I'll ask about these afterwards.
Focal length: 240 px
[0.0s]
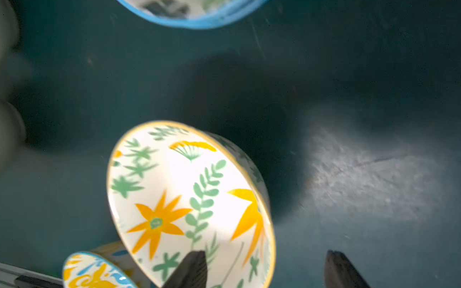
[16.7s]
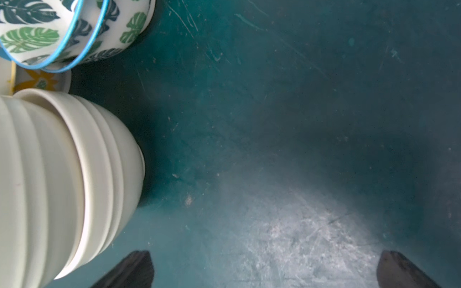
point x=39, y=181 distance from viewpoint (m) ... 0.127
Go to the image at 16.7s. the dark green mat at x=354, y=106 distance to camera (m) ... 0.128
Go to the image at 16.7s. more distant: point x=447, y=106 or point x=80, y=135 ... point x=80, y=135
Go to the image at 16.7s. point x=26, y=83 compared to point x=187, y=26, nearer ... point x=187, y=26
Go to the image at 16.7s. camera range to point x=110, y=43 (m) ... 0.166
